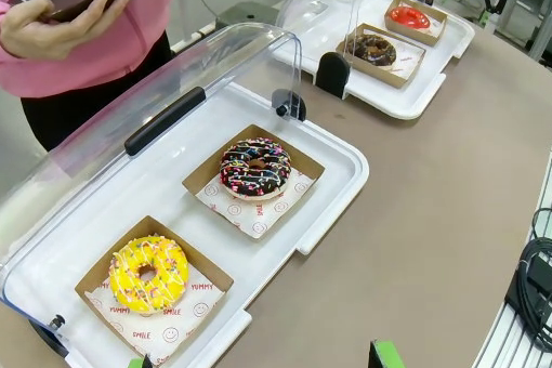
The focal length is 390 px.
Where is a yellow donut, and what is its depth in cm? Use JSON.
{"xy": [158, 254], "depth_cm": 44.3}
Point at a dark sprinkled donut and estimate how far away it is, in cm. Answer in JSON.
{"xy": [254, 167], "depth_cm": 49.6}
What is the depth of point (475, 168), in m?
0.554
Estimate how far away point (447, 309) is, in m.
0.449
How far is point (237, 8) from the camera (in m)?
1.518
